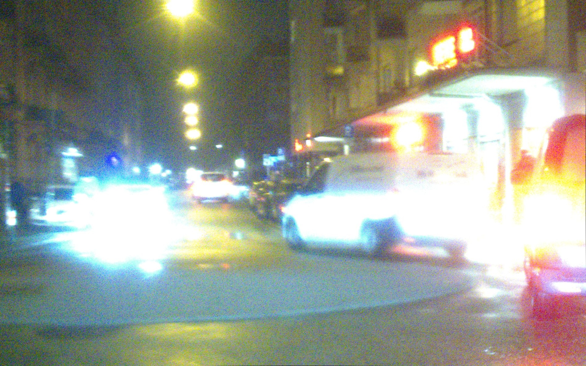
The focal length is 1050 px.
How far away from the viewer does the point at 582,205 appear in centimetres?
893

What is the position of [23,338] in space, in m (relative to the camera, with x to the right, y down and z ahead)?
(-2.39, 1.42, 9.38)

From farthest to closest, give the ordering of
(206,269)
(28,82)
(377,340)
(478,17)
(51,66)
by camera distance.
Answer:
(51,66)
(28,82)
(478,17)
(206,269)
(377,340)

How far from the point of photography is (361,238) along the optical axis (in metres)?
18.3

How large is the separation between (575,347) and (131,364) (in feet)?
12.1

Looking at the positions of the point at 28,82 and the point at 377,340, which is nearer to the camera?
the point at 377,340

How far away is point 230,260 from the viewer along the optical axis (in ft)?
54.9

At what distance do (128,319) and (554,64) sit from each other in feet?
48.5

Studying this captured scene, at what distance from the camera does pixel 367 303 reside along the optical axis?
1114 centimetres

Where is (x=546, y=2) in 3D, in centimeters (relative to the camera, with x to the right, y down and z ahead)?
(563, -388, 2305)

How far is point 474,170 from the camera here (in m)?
17.3

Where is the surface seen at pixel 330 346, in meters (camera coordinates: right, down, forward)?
(0.33, 1.40, 8.78)

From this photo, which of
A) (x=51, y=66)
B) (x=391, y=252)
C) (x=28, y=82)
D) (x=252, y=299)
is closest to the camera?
(x=252, y=299)

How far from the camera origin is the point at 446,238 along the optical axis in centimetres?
1704

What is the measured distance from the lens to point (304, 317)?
10.4 metres

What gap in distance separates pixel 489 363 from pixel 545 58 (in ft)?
53.3

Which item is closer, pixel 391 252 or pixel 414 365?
pixel 414 365

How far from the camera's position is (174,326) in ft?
32.8

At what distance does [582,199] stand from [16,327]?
5.45m

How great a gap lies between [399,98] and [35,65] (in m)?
21.6

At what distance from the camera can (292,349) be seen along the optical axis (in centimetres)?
855

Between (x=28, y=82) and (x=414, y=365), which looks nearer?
(x=414, y=365)

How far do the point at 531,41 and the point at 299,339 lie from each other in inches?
652
